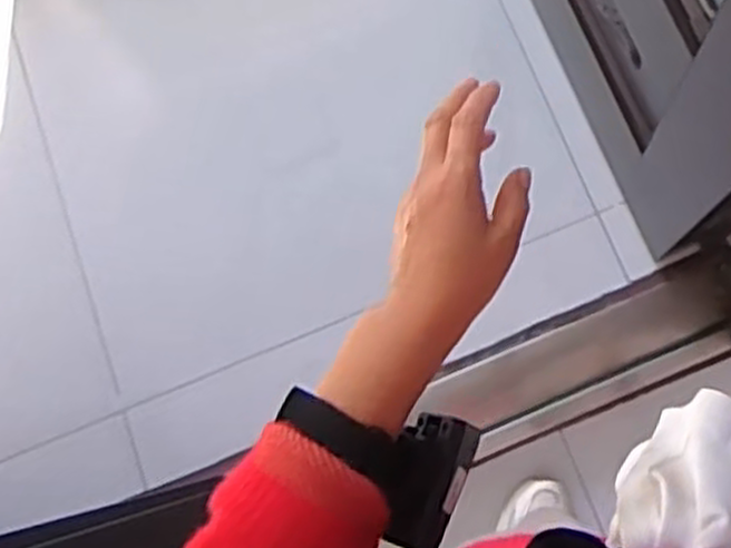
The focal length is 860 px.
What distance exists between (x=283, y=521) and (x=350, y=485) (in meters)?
0.034

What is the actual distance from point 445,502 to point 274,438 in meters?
0.097

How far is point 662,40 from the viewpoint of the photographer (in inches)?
37.43

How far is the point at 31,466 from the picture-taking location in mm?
1409

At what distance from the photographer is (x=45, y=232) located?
183.3cm

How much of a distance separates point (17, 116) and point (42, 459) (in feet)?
1.871

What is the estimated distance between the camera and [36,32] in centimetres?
155.0

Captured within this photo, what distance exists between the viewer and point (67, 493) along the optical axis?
1.373 meters

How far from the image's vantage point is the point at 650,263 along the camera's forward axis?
1312mm

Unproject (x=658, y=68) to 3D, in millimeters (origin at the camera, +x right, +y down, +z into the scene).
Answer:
(351, -247, 977)

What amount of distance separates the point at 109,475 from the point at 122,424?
0.072 metres

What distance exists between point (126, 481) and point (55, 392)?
65.4cm

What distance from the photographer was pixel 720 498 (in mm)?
485

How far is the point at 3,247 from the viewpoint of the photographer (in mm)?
1830

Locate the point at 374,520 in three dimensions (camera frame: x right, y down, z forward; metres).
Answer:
(0.008, 0.119, 0.448)

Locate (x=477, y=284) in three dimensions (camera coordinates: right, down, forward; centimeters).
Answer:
(6.2, 0.5, 46.7)

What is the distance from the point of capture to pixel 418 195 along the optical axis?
1.563ft
